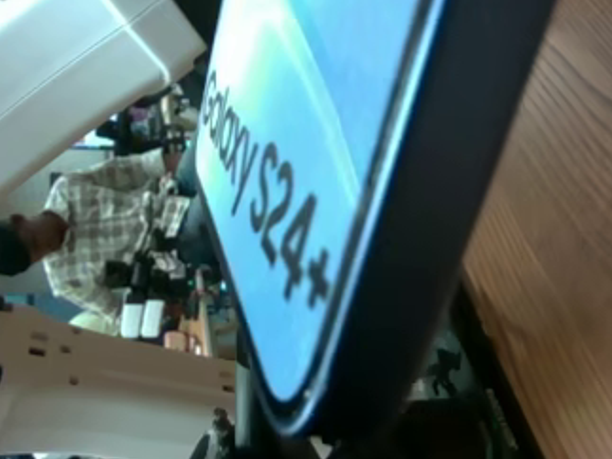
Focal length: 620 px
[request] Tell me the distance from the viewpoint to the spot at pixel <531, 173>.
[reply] 44.1 cm
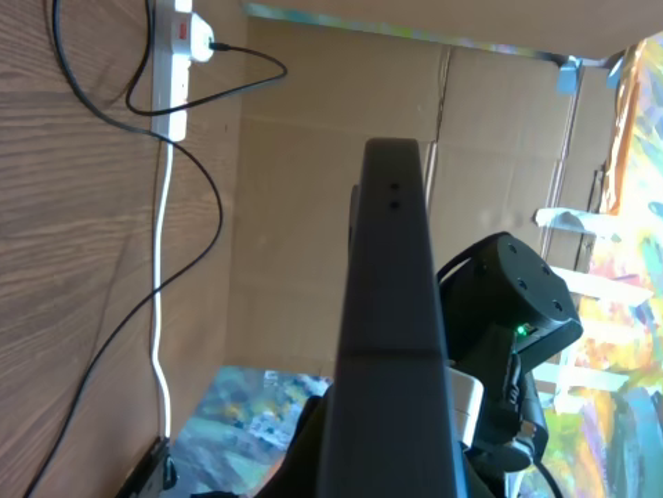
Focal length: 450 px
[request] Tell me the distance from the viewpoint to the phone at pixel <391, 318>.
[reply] 7.3 cm
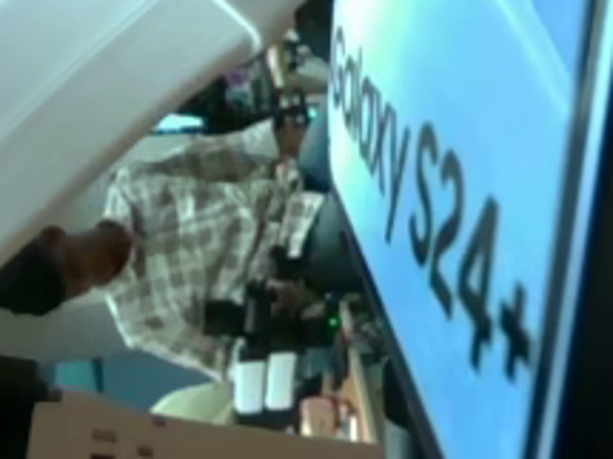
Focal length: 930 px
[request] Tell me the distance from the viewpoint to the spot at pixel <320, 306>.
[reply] 192.1 cm
